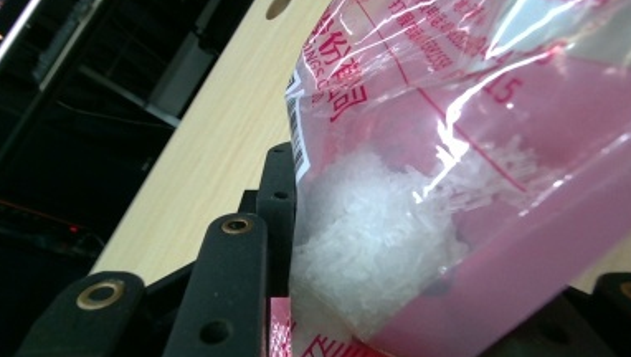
**Question:** Looking at this photo, what's the depth of the spot at pixel (322, 9)? Answer in a sentence.
**Answer:** That's 355 mm.

**Question:** Is the spot at pixel (337, 334) located more distant from the camera compared to the spot at pixel (182, 80)? (yes/no)
**Answer:** no

**Question:** Calculate the distance from the spot at pixel (185, 83) to the spot at pixel (50, 237). Tell me briefly.
**Answer:** Around 803 mm.

**Question:** how much farther is the spot at pixel (50, 237) compared to the spot at pixel (582, 131)
Tell me briefly.
**Answer:** 1283 mm.

**Question:** the spot at pixel (185, 83) further than 3000 mm from cam
(yes/no)
**Answer:** no

**Question:** What's the depth to the spot at pixel (245, 73)? Answer in a sentence.
**Answer:** The depth is 409 mm.

